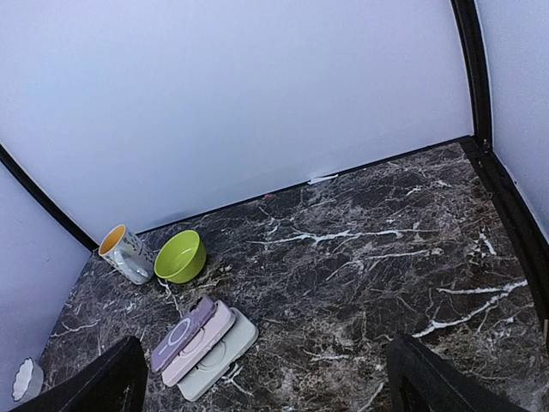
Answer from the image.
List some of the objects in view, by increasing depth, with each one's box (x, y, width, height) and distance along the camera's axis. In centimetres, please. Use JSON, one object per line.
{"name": "white cup", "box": [99, 225, 55, 60], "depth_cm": 54.5}
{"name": "green cup", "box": [154, 230, 53, 53], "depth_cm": 57.8}

